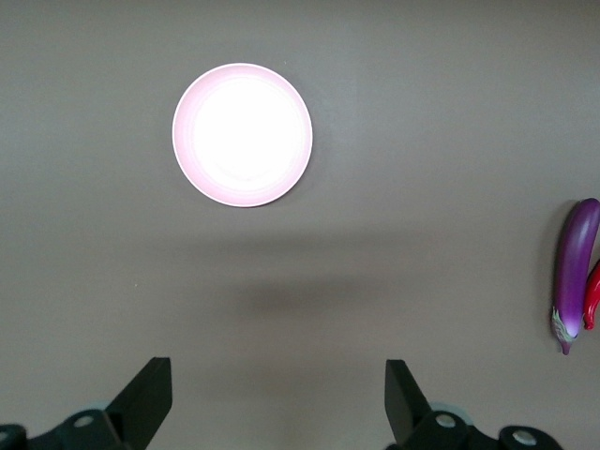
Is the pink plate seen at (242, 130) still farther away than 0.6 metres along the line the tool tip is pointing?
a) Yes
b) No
b
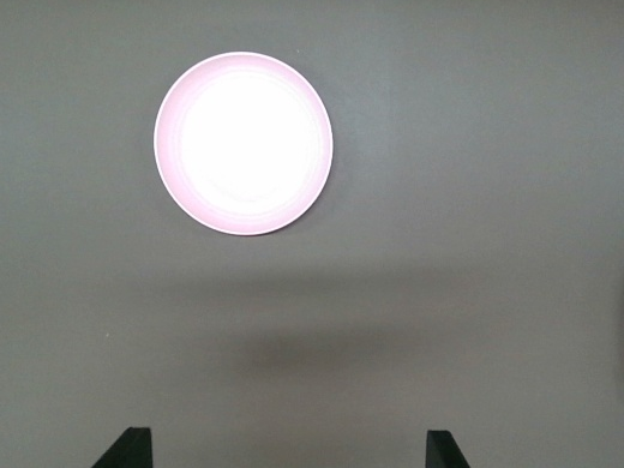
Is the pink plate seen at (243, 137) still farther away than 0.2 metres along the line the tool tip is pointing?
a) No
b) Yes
b
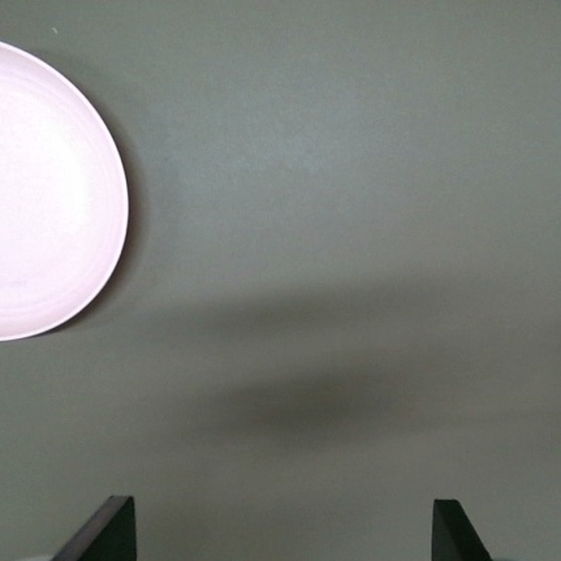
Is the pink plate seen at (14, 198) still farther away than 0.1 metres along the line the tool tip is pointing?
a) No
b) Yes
b
